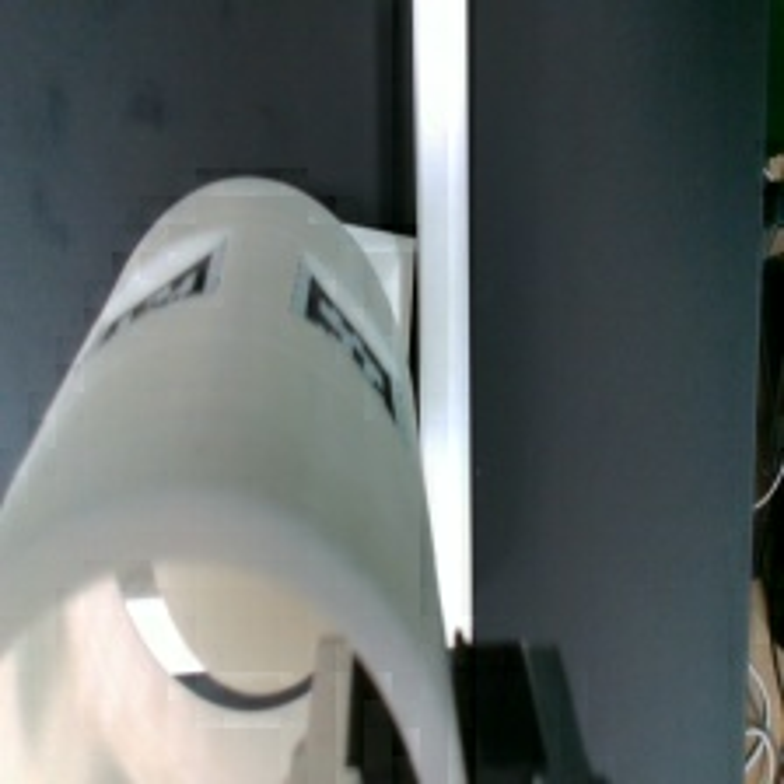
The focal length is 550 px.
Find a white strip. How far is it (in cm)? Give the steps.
Pixel: (439, 250)
Edge pixels: (423, 318), (468, 318)
Size in pixels = 468 − 423 = 45 px
Real size ≈ 2.0 cm
Distance = focal length × real size / size in pixels = 550 × 2.0 / 45 = 24.4 cm
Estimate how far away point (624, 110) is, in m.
0.266
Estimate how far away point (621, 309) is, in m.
0.273
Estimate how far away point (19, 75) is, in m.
0.255
